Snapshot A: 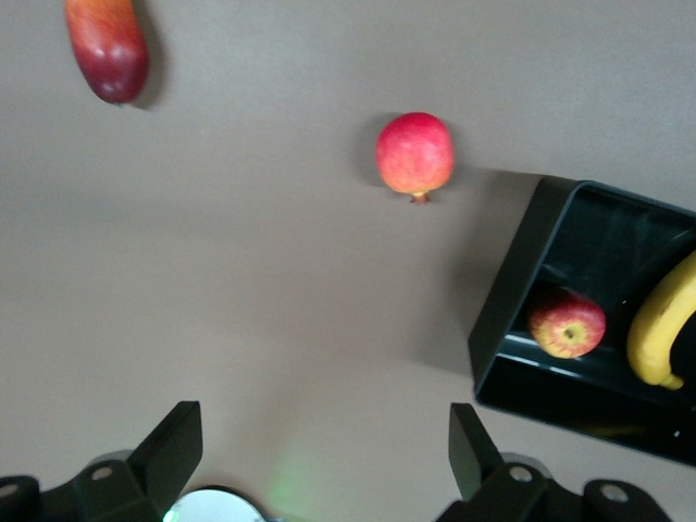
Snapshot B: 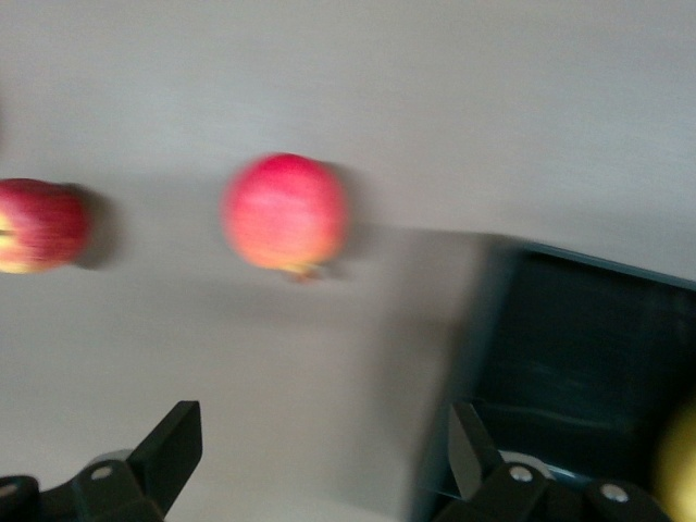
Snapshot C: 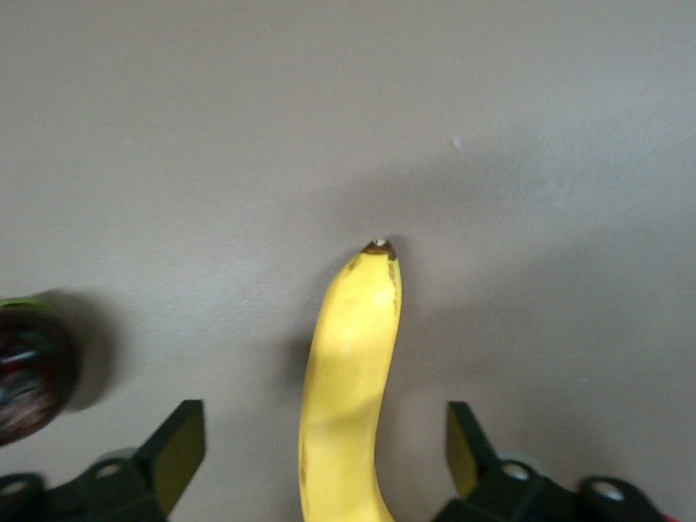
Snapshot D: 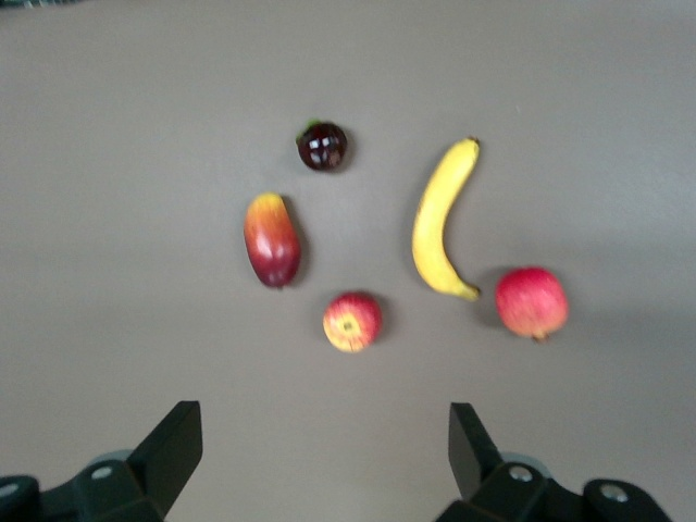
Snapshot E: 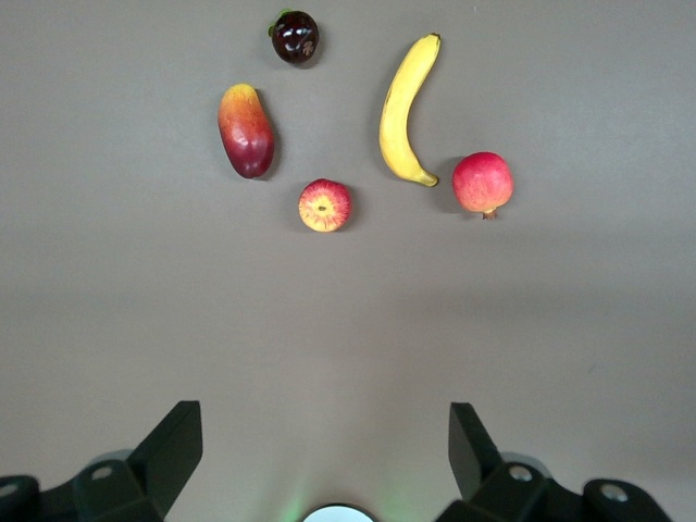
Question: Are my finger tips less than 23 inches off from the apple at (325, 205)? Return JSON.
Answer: {"answer": true}

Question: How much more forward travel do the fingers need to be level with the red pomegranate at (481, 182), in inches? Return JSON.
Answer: {"answer_in": 14.6}

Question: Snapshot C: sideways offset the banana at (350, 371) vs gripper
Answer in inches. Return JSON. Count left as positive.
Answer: {"left_in": -0.4}

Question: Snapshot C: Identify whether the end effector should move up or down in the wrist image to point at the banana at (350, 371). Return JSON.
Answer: {"answer": "up"}

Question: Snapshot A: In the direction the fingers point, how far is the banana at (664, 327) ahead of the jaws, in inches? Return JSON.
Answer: {"answer_in": 11.2}

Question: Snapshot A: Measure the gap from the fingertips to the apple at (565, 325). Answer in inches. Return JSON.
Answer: {"answer_in": 13.8}

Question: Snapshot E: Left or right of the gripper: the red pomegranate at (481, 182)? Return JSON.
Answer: {"answer": "right"}

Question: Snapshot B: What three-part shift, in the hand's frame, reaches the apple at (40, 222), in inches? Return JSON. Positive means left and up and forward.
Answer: {"left_in": 8.4, "up_in": 3.2, "forward_in": 5.6}

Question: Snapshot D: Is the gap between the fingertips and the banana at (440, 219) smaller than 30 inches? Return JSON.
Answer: {"answer": true}

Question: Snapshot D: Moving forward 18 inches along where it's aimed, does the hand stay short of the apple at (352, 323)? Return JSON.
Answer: {"answer": false}

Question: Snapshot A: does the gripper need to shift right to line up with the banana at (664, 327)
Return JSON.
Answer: {"answer": true}

